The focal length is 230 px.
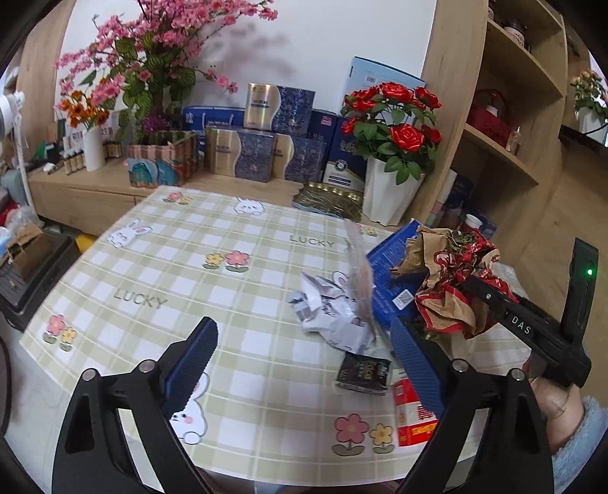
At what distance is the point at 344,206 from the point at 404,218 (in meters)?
0.204

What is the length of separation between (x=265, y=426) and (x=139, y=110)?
1045 millimetres

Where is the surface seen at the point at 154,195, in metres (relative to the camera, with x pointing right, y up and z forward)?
(-0.387, 0.150, 0.513)

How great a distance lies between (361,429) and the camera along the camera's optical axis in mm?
209

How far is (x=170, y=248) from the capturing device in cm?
38.0

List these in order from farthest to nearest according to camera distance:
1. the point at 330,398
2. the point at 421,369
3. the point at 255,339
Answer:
the point at 255,339
the point at 330,398
the point at 421,369

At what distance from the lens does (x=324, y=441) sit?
194 mm

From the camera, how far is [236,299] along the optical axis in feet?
1.082

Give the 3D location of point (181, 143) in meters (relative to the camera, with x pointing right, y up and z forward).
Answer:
(-0.356, 0.321, 0.571)

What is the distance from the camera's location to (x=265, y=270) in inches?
15.33

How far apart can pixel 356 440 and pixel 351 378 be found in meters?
0.081

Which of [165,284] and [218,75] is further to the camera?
[218,75]

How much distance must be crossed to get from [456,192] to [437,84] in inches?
18.14

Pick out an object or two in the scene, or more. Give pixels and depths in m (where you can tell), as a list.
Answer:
- checked tablecloth (159,266): 0.342 m
- small black packet (363,374): 0.245 m
- crumpled white paper (330,315): 0.268 m
- red carton (412,414): 0.203 m
- blue box (391,269): 0.296 m
- light-blue sleeve (584,438)

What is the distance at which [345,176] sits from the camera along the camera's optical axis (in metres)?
0.827

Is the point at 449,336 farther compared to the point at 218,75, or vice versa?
the point at 218,75

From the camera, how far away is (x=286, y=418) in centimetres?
21.0

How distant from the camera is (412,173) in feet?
1.574
